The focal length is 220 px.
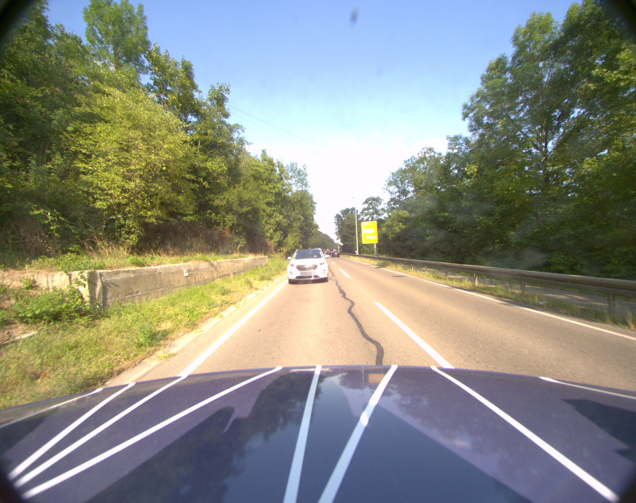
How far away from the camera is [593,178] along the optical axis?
6.84 metres

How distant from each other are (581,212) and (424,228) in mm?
13113

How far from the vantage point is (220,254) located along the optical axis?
15.1m

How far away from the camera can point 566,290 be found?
17.2 feet

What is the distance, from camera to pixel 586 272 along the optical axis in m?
7.73

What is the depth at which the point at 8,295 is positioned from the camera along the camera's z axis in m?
4.09

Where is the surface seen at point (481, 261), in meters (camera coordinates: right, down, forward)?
(9.36, 0.41, 12.85)

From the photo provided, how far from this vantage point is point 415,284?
404 inches

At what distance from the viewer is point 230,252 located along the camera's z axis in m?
17.0

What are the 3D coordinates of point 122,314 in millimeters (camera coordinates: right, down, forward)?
(-4532, 1407, 5155)

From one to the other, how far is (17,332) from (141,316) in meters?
1.89

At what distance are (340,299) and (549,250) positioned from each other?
9.11 meters

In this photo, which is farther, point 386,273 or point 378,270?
point 378,270

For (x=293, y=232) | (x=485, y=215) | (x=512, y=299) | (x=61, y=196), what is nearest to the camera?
(x=512, y=299)

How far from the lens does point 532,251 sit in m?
9.84

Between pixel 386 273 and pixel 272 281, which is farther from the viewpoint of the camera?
pixel 386 273

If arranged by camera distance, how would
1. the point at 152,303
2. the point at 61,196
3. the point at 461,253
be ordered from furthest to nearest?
the point at 461,253, the point at 61,196, the point at 152,303

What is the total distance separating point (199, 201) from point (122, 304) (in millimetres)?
12481

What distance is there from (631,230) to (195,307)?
571 inches

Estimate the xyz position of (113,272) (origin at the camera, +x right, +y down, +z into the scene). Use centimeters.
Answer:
(-518, 46, 561)

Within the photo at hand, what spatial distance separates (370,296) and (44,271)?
828 cm

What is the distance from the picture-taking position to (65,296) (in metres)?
4.27
